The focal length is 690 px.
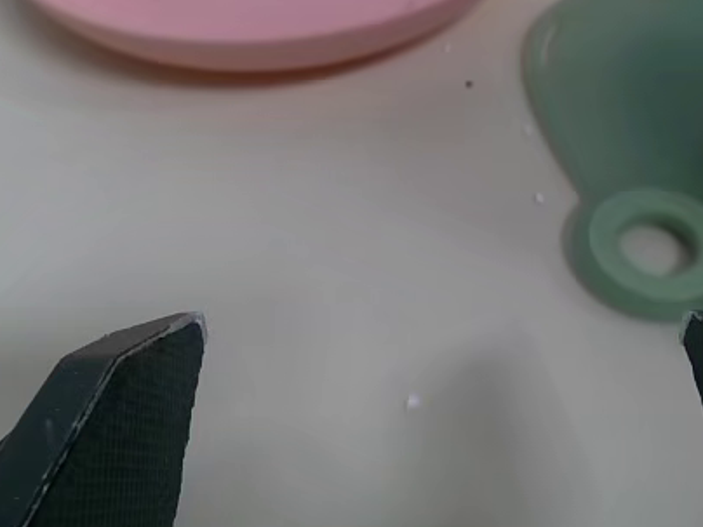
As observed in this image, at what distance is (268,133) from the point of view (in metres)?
0.202

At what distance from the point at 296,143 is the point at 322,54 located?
0.030m

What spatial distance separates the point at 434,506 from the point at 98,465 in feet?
0.261

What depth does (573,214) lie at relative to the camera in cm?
17.5

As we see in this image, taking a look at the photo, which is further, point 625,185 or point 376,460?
point 625,185

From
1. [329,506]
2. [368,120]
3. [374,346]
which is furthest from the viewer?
[368,120]

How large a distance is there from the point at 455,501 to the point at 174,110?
0.141 m

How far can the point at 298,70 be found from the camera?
0.219 meters

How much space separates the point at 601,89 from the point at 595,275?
0.228 feet

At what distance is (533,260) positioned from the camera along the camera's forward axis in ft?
0.549

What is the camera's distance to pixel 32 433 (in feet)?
0.216

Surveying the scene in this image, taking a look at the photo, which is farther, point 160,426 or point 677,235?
point 677,235

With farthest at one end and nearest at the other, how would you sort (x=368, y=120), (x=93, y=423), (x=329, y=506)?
(x=368, y=120) > (x=329, y=506) > (x=93, y=423)

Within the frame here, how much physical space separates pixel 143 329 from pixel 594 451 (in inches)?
3.63

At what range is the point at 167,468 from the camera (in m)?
0.084

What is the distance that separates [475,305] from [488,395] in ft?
0.078

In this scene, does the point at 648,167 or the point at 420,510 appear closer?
the point at 420,510

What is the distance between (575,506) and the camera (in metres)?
0.128

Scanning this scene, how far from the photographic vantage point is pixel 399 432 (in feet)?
0.462

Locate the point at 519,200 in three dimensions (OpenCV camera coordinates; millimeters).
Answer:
(44, -16, 180)

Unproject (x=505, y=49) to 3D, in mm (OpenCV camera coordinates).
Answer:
(49, -68, 218)

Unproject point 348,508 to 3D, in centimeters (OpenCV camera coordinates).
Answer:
(0.0, 4.7, 12.9)

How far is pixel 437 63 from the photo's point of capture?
0.216 m
